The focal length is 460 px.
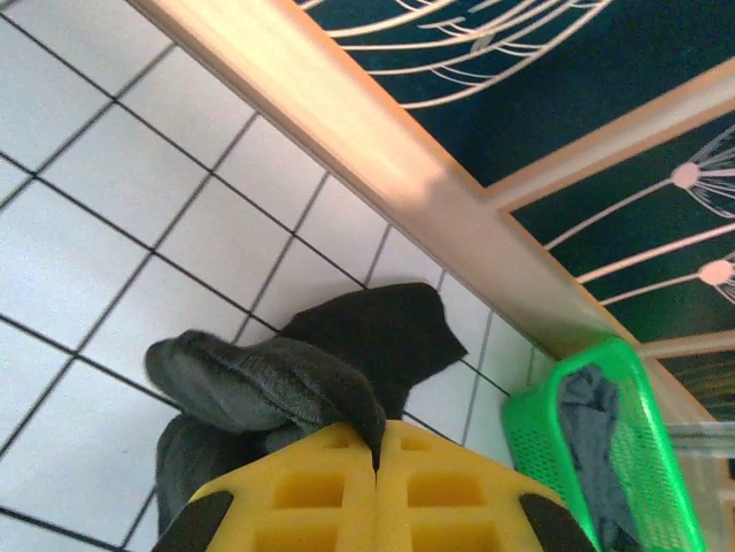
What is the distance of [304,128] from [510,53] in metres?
0.23

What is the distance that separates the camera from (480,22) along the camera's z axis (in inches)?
14.54

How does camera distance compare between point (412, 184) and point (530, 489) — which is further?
point (412, 184)

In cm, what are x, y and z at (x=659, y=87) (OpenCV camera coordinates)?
(23.9, -15.5, 36.5)

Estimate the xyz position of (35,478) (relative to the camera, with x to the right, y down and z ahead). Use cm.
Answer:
(-21.8, 13.2, 29.7)

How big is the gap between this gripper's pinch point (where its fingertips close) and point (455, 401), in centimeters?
47.9

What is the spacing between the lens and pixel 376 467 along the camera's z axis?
7.1 cm

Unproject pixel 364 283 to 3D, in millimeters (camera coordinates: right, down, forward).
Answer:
(-1, 5, 512)

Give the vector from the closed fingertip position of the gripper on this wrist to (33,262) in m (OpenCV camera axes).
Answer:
(-0.244, -0.046, 0.235)

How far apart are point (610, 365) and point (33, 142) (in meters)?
0.73

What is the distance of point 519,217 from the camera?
20.61 inches

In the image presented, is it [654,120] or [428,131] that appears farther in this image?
[428,131]

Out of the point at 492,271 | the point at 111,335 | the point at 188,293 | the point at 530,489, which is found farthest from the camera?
the point at 492,271

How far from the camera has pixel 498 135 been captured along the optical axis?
446mm

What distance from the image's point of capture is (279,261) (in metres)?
0.45

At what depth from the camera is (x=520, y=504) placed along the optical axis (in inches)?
2.40

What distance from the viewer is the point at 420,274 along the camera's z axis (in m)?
0.57

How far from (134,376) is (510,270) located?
17.90 inches

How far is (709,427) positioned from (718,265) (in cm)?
41.3

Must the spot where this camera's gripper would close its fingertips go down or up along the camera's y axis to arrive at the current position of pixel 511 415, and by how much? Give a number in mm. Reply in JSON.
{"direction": "down", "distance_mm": 138}

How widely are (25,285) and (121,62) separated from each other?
22.0cm

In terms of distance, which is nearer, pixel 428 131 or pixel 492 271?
pixel 428 131

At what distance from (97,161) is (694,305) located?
26.00 inches

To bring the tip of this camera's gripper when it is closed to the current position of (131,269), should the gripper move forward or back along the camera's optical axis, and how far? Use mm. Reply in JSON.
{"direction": "forward", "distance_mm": 274}

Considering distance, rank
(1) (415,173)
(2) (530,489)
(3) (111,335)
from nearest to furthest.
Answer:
(2) (530,489) → (3) (111,335) → (1) (415,173)

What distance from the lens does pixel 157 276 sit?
1.244ft

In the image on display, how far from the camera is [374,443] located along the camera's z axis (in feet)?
0.26
